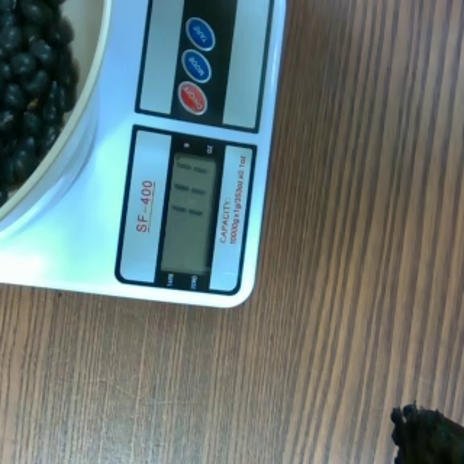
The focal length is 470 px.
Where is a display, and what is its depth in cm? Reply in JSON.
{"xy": [186, 244], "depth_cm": 20.5}
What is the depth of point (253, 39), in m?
0.21
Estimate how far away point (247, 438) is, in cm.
22.4
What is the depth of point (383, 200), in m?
0.23
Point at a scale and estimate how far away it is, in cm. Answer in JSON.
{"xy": [141, 231], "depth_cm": 20.2}
